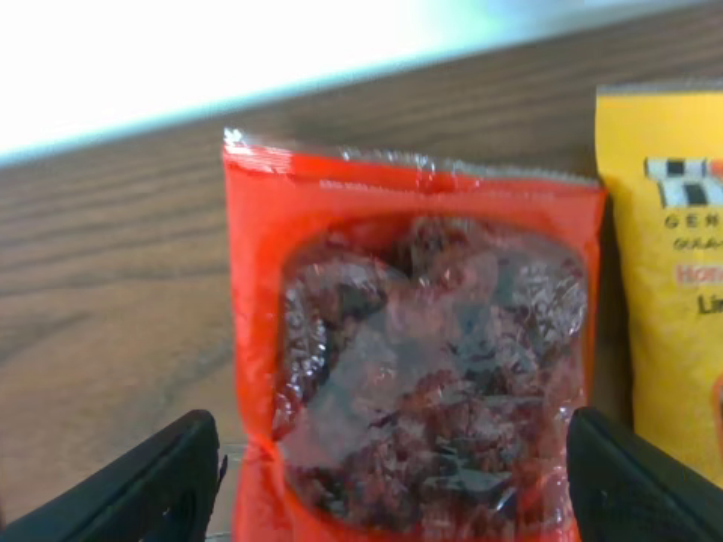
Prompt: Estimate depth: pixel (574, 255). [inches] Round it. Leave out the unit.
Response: 5

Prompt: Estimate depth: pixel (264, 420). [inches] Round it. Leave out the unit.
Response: 5

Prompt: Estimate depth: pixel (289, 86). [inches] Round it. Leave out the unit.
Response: 7

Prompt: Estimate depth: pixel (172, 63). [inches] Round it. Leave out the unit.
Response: 7

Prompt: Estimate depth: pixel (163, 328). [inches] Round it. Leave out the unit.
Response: 7

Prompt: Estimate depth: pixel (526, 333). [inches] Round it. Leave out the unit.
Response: 5

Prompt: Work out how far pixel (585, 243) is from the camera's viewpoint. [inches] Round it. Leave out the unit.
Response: 5

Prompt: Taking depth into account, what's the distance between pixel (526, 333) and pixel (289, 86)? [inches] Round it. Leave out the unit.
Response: 5

